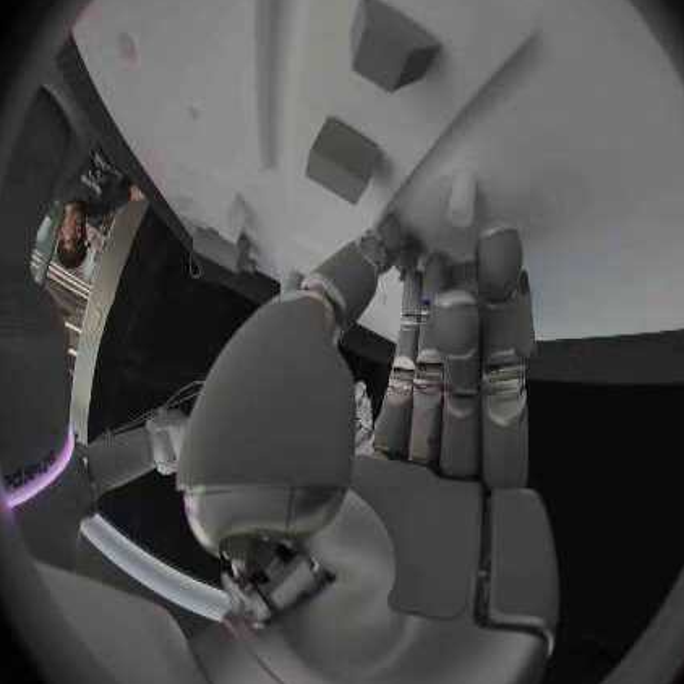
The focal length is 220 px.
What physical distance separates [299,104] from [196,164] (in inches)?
4.17

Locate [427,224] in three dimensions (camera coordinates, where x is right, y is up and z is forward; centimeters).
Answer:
(4.4, 5.0, 10.4)

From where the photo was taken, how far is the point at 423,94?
4.4 cm

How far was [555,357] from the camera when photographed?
0.160 metres

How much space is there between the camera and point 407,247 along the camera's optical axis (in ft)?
0.386

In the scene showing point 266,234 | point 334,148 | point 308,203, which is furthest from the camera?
point 266,234

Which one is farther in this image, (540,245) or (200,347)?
(200,347)

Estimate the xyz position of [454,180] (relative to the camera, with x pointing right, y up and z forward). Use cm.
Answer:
(4.4, 5.2, 7.1)

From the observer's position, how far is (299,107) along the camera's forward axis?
0.215 ft

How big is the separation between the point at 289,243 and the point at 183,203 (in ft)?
0.343

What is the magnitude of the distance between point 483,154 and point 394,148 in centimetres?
3.3

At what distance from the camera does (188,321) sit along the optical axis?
919 millimetres

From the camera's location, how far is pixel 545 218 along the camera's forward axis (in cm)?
6.1

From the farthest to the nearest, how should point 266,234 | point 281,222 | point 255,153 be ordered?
1. point 266,234
2. point 281,222
3. point 255,153

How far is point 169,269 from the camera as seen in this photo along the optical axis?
33.67 inches

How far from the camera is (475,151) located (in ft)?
0.189

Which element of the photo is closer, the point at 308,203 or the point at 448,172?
the point at 448,172

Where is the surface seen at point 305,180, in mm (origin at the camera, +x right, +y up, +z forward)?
(-21, 70, 107)

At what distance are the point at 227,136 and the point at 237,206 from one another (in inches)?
2.63

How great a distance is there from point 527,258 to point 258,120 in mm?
142

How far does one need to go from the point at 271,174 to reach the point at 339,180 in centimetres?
7.2

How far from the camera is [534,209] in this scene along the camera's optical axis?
0.202 feet

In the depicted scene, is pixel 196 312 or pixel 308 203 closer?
pixel 308 203
